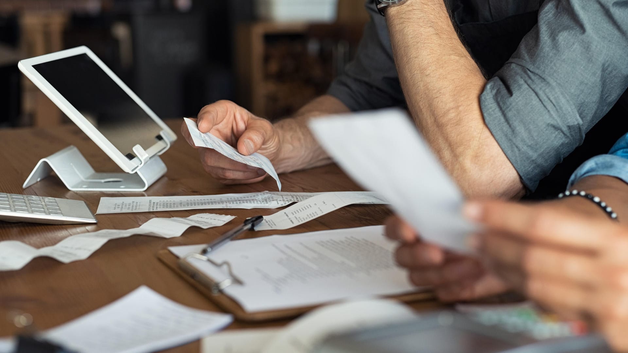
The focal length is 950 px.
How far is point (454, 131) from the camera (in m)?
1.036
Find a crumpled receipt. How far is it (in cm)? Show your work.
Pixel: (230, 150)
Edge pixels: (183, 119), (280, 181)
Apparent size = √((280 − 183)² + (181 − 119)²) = 115 px
Real size ≈ 13.9 cm
Distance from the camera = focal length × real size ÷ apparent size = 950 × 13.9 ÷ 115 = 114.8 cm
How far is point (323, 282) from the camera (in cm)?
84.8
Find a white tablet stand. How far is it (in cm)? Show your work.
Pixel: (95, 179)
Edge pixels: (31, 172), (165, 169)
Apparent size = √((165 − 31)² + (172 − 169)²) = 134 px
Real size ≈ 17.2 cm
Distance from the camera = focal length × real size ÷ apparent size = 950 × 17.2 ÷ 134 = 121.9 cm
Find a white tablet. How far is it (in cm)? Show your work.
Pixel: (99, 104)
Edge pixels: (36, 56), (161, 153)
Apparent size = √((161 − 36)² + (153 − 56)²) = 158 px
Real size ≈ 20.2 cm
Distance from the camera = focal length × real size ÷ apparent size = 950 × 20.2 ÷ 158 = 121.5 cm
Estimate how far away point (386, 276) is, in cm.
86.1
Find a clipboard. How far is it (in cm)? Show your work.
Pixel: (236, 308)
Edge pixels: (157, 257), (432, 298)
Apparent size = √((432 − 157)² + (298 − 257)²) = 278 px
Real size ≈ 24.5 cm
Distance from the camera = focal length × real size ÷ apparent size = 950 × 24.5 ÷ 278 = 83.7 cm
